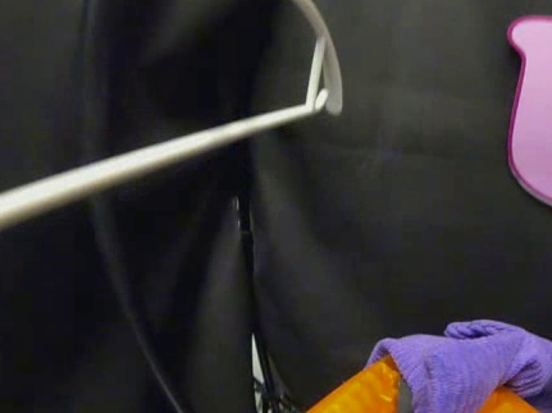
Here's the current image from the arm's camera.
Q: how far between pixel (487, 402) and pixel (398, 292)
(in inches) Answer in a sentence.
A: It's about 19.4 inches.
Q: Find out if pixel (398, 292) is farther than 10 inches from the camera
A: yes
Q: Who's closer to the camera, pixel (337, 352) or pixel (487, 402)? Answer in a sentence.
A: It looks like pixel (487, 402) is nearer.
Q: If I'm looking through this camera, how far away is pixel (213, 224)? (in inches) Tell me briefly.
A: 22.7 inches or so.
Q: Looking at this photo, what's the depth of pixel (451, 187)? (in inches) Tell me briefly.
A: Looks like 18.9 inches.
